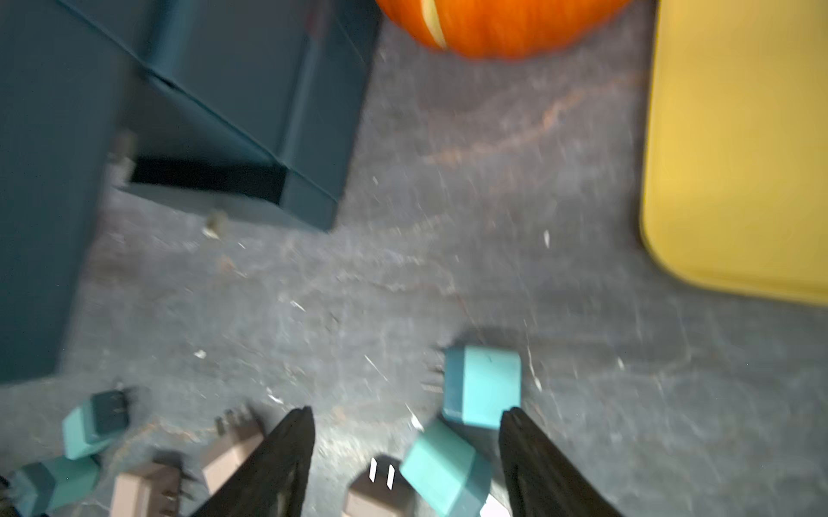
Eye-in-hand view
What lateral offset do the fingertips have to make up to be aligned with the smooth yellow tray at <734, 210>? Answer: right: 18.8 cm
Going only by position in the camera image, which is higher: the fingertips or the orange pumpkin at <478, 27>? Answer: the orange pumpkin at <478, 27>
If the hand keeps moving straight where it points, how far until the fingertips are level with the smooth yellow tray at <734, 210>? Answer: around 9.8 cm
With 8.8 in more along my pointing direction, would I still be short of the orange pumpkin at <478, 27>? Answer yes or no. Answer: no
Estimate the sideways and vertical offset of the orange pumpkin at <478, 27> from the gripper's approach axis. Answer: right: 4.3 cm and up: 12.6 cm
